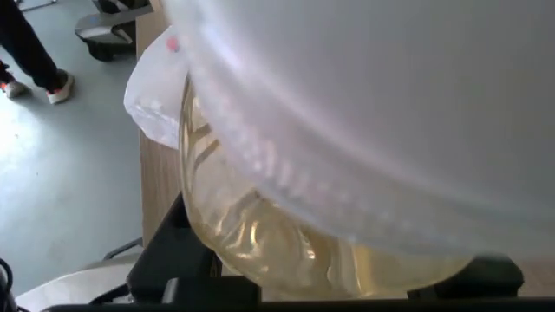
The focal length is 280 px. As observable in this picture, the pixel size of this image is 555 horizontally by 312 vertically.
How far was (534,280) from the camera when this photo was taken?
0.267m

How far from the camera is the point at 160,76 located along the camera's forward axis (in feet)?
1.276

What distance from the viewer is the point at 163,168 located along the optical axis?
37.7cm
